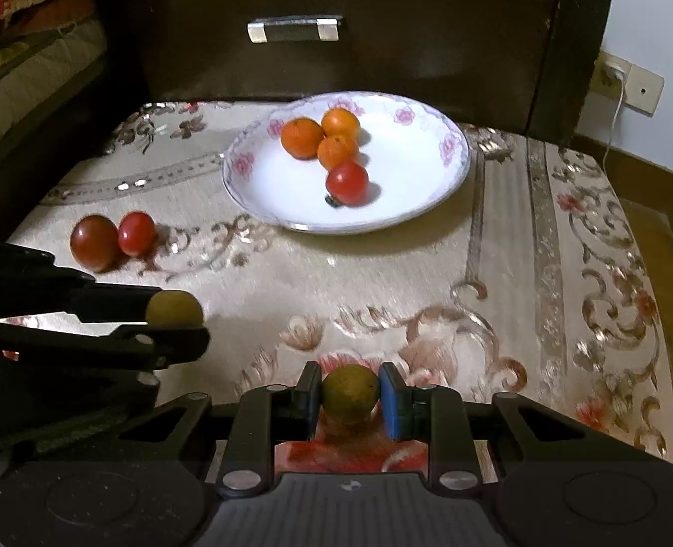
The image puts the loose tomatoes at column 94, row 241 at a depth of 22 cm.
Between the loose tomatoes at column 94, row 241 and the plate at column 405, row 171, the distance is 24 cm.
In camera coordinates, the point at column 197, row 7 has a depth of 29 cm.
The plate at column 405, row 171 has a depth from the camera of 27 cm.
